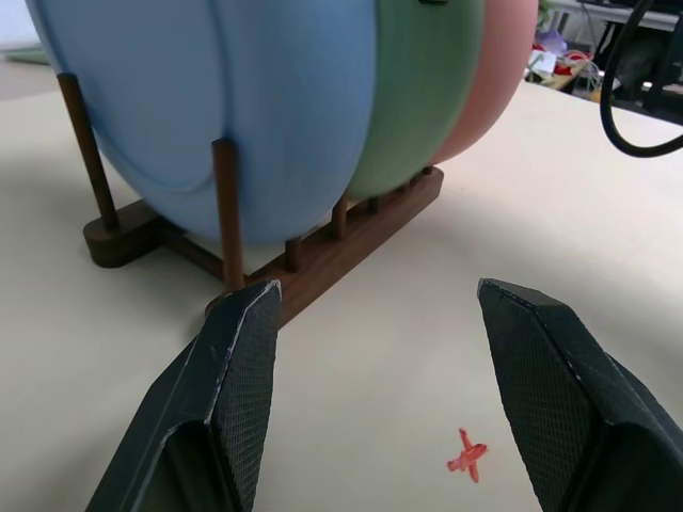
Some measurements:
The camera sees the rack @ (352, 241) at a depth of 24.8 centimetres.
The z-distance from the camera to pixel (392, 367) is 19.6 centimetres.
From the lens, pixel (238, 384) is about 6.9 centimetres away.
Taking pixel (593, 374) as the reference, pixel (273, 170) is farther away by 8.1 centimetres.
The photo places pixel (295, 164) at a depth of 14.1 centimetres.
